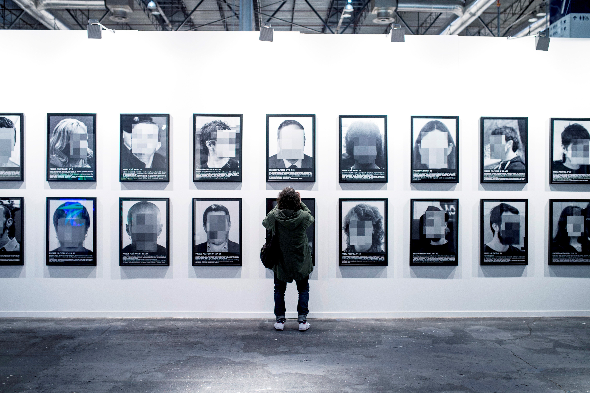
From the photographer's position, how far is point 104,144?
191 inches

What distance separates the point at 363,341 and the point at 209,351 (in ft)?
5.18

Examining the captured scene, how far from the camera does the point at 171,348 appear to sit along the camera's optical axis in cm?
386

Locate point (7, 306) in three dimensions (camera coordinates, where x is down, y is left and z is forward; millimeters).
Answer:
(1370, 3567, 4848)

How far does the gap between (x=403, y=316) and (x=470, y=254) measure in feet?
3.80

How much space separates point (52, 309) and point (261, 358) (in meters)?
2.96

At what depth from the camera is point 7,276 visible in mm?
4844

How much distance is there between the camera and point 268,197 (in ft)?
15.9

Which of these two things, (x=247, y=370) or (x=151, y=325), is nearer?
(x=247, y=370)

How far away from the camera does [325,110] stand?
4.87 metres

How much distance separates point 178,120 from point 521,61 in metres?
4.38

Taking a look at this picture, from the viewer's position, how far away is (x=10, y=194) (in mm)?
4848

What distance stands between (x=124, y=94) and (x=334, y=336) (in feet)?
12.5

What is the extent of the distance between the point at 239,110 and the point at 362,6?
6673 mm

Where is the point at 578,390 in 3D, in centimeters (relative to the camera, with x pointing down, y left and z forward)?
(152, -223, 307)

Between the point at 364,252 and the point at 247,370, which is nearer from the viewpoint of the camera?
the point at 247,370

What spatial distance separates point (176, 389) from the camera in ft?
9.96

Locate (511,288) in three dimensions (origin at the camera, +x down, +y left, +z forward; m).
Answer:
(1.18, -2.76, 4.97)

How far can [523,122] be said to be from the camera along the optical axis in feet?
16.1

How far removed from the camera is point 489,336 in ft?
14.0
